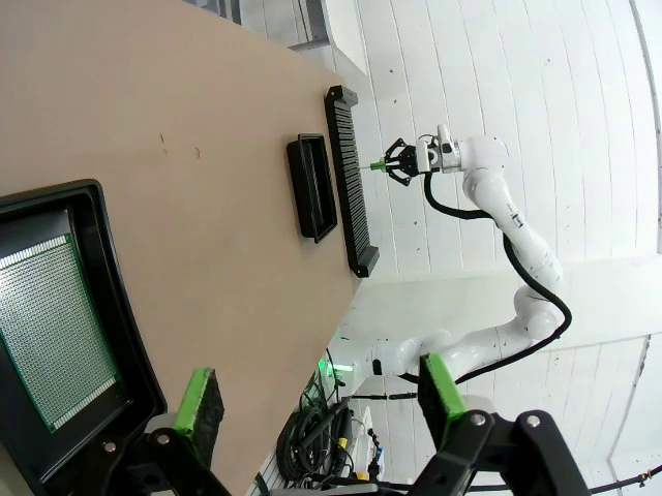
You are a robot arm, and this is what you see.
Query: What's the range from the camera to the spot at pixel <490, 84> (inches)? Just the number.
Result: 69.4
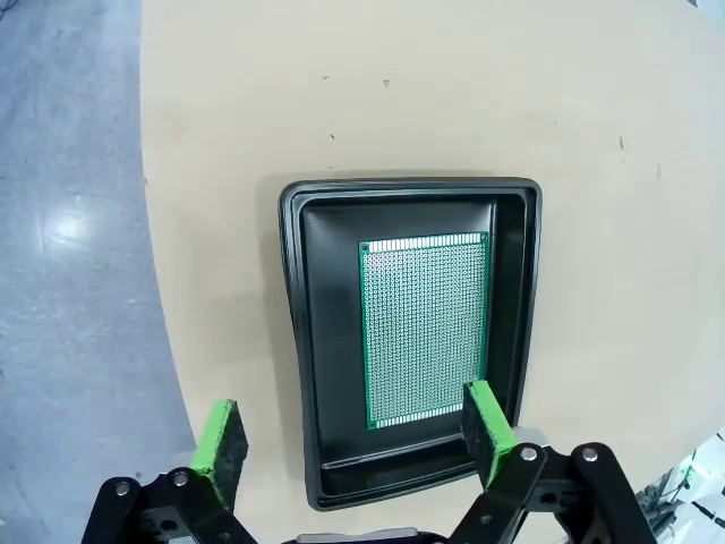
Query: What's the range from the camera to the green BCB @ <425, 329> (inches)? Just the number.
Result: 9.6
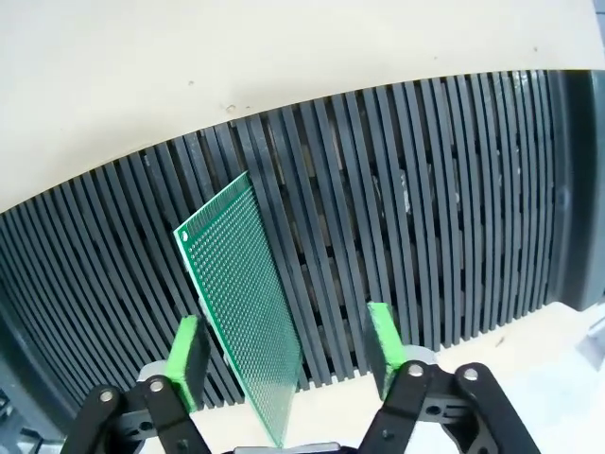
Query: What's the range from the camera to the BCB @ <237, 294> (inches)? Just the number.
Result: 5.3
